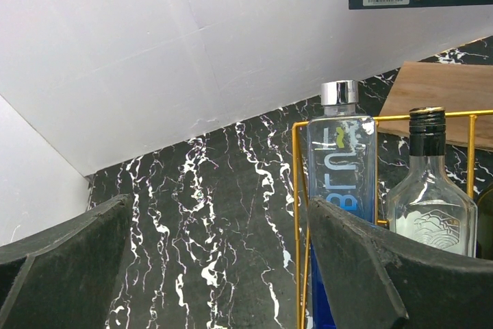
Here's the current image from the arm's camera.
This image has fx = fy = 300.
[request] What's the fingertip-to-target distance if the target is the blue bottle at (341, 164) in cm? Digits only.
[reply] 17.7
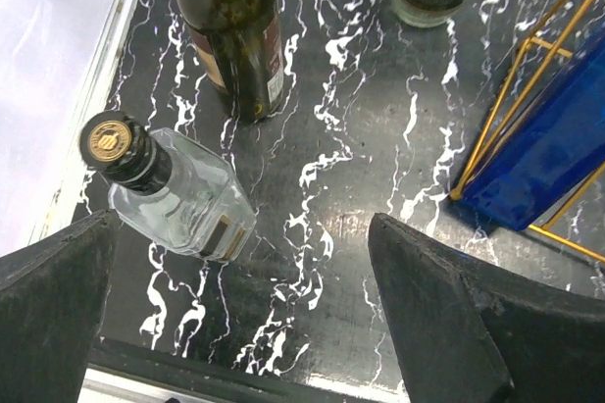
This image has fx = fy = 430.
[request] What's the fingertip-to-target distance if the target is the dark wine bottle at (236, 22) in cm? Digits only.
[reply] 19.8
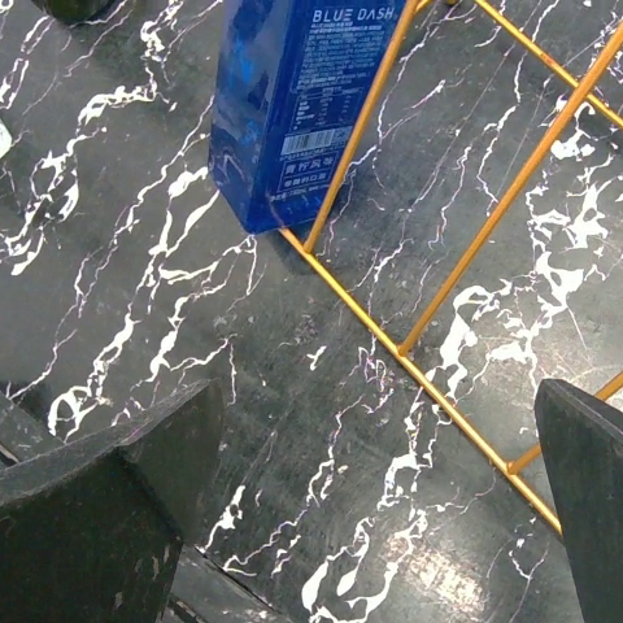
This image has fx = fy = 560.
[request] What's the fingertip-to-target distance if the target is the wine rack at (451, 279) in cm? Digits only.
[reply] 13.0
